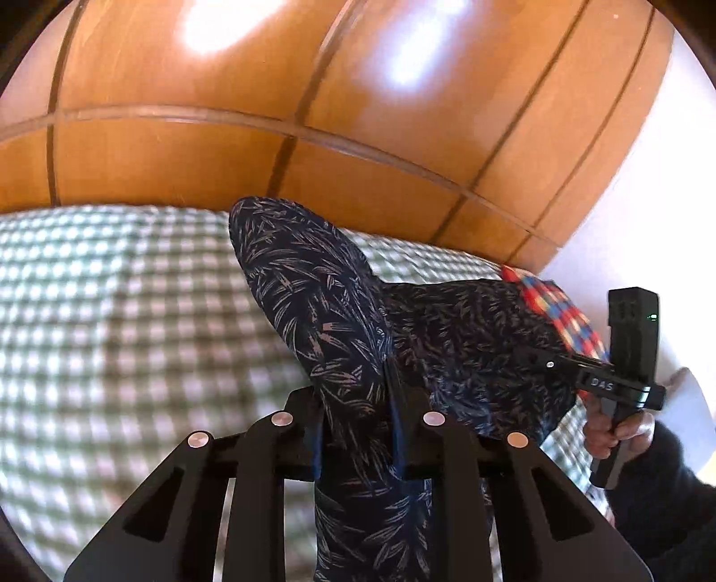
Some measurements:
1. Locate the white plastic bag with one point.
I can't spot any white plastic bag.
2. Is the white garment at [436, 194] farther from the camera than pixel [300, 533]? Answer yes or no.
No white garment in view, so I can't say.
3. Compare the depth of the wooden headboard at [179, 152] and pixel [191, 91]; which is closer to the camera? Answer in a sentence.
Checking the wooden headboard at [179, 152] against pixel [191, 91], the one with less depth is pixel [191, 91].
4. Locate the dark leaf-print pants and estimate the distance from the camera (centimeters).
[313, 305], 11 cm
